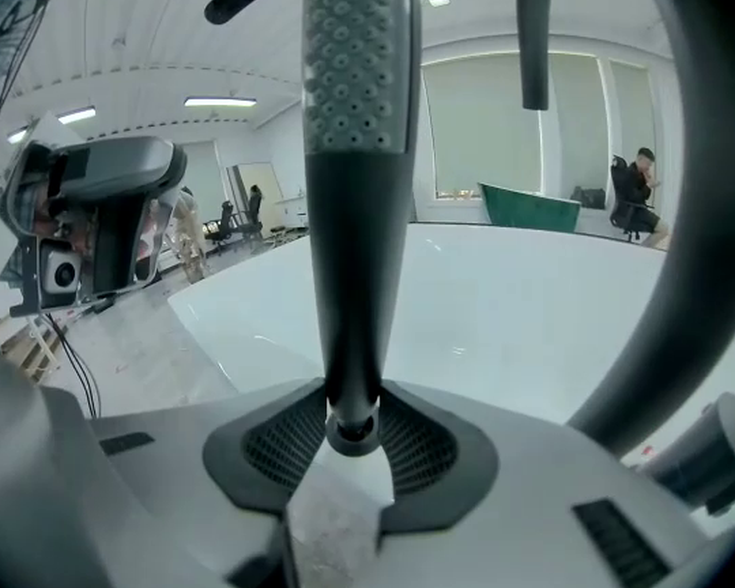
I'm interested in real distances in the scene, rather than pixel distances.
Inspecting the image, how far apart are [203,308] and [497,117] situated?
148.97 inches

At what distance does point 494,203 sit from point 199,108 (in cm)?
521.9

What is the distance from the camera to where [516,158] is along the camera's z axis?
227.4 centimetres

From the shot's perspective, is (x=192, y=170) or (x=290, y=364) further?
(x=192, y=170)

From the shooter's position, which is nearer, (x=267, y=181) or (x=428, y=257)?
(x=428, y=257)

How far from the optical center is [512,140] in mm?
2167

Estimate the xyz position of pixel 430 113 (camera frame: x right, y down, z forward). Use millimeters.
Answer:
(1041, -2755, 2463)

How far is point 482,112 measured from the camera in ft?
7.01

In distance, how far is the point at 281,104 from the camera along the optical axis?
2991 millimetres

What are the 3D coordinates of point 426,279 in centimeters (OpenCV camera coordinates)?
(15.7, -3.7, 53.6)

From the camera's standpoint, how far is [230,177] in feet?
11.45

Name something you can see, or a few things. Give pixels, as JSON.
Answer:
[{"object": "black curved hose", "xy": [726, 202]}]

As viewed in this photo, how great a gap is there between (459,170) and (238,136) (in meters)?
4.74

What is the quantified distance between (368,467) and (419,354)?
0.21m

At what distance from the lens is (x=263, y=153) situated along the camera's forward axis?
385.9cm

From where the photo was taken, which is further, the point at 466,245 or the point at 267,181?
the point at 267,181

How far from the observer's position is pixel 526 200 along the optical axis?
74.22 inches

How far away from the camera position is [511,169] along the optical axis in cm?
239.4
